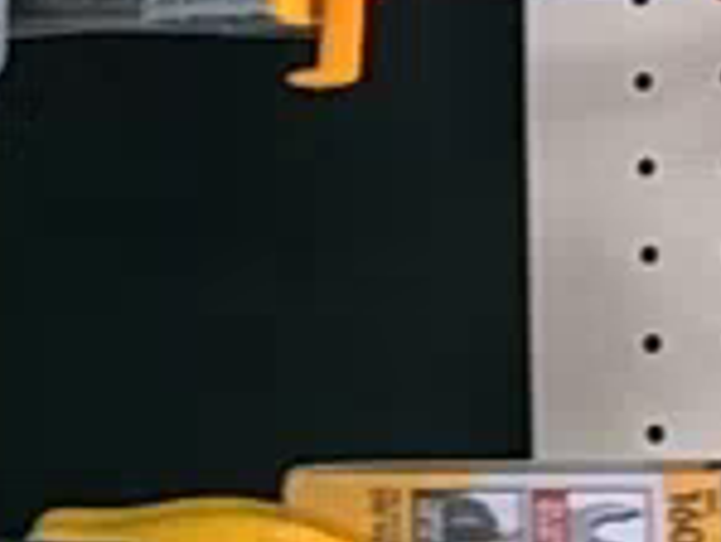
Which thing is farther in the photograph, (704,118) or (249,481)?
(249,481)

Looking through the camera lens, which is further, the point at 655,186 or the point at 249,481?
the point at 249,481

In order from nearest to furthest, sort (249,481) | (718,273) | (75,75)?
(718,273) < (249,481) < (75,75)

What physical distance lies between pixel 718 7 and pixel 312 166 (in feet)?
0.517

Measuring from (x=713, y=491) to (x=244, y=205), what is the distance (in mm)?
221

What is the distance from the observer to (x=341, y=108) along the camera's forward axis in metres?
0.394

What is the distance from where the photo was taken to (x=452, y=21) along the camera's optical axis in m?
0.378

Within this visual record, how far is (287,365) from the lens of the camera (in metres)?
0.399

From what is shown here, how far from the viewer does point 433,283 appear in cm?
37.9

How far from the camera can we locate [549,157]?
1.151 ft

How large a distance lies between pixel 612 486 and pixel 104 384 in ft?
0.761

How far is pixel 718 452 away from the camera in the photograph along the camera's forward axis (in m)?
0.326

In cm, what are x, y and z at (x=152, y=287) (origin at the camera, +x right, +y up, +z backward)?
(-7.3, -0.5, -42.1)

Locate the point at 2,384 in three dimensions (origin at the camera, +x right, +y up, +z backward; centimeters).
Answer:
(-13.0, -4.2, -44.5)

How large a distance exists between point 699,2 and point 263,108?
0.543 ft

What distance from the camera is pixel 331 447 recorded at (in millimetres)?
391

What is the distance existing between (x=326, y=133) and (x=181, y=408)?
0.373ft

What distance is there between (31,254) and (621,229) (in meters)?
0.230

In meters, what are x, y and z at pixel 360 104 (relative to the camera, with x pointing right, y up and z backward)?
(0.001, 0.061, -0.391)

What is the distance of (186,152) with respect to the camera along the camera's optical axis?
418mm

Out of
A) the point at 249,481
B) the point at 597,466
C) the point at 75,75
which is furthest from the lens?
the point at 75,75

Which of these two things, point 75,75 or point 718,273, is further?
point 75,75

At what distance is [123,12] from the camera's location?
29.5 cm
